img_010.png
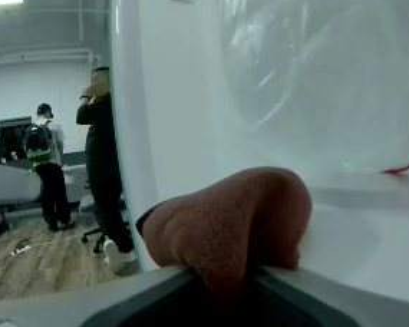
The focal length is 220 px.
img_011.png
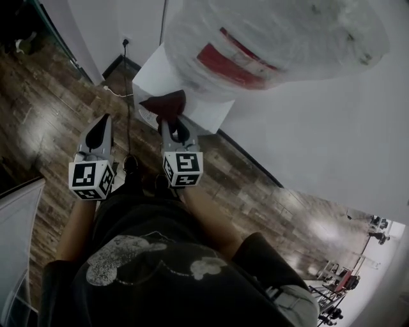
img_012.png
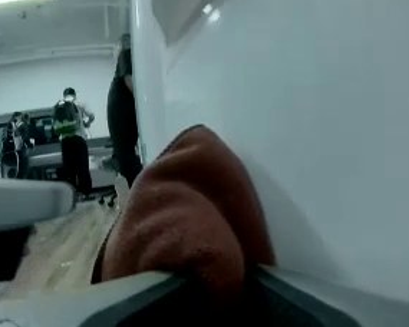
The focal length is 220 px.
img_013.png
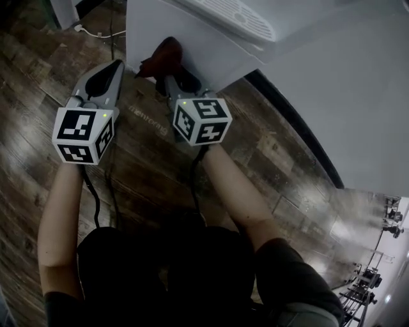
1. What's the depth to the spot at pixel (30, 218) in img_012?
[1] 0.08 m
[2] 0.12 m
2
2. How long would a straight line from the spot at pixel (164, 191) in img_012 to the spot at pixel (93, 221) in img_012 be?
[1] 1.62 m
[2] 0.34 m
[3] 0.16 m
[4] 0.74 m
1
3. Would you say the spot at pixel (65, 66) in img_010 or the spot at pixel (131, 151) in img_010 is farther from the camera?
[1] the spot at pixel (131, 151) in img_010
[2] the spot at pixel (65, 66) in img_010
2
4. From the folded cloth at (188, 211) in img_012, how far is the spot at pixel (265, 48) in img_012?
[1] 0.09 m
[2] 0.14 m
1
